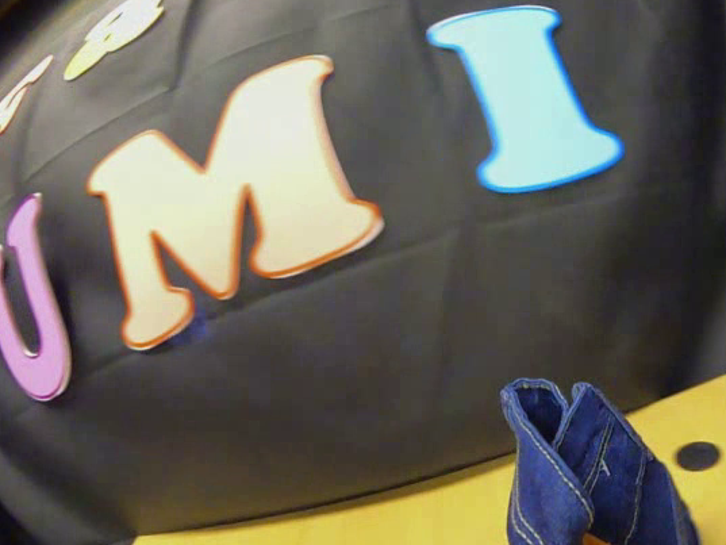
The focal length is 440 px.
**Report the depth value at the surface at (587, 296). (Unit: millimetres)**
approximately 472 millimetres

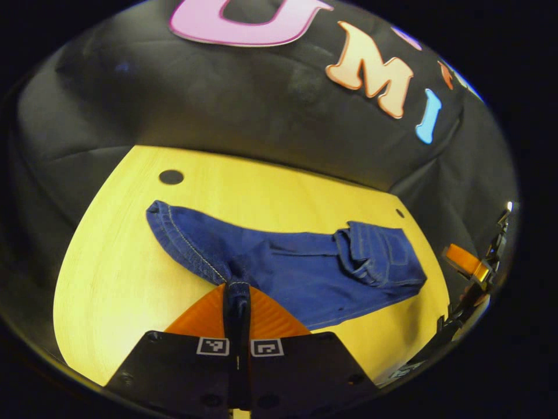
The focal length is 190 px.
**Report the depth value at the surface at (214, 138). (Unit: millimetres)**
approximately 405 millimetres

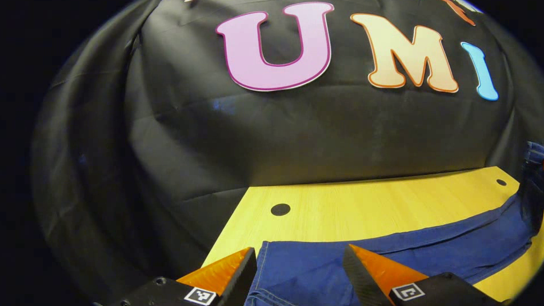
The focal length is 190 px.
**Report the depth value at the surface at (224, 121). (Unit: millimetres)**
approximately 508 millimetres

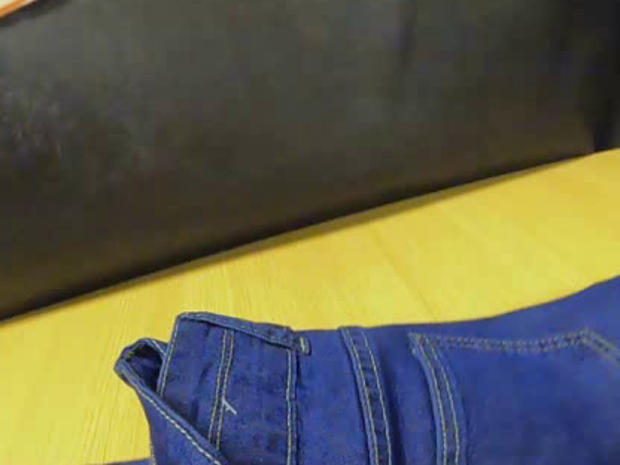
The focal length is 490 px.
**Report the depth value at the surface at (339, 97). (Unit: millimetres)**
approximately 435 millimetres

